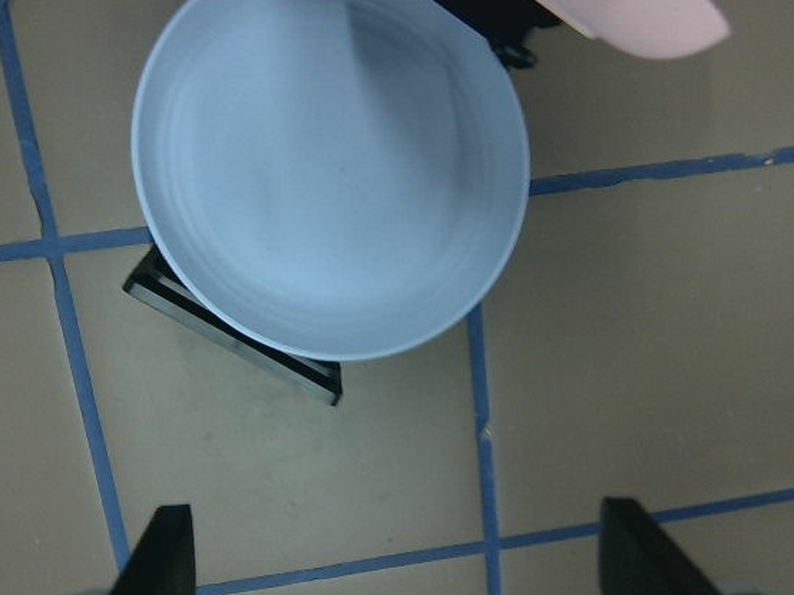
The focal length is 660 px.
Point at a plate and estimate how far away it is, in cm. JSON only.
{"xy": [330, 158], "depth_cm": 36.4}
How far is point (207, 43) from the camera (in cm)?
32.3
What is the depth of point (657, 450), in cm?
45.2
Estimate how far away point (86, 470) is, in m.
0.412
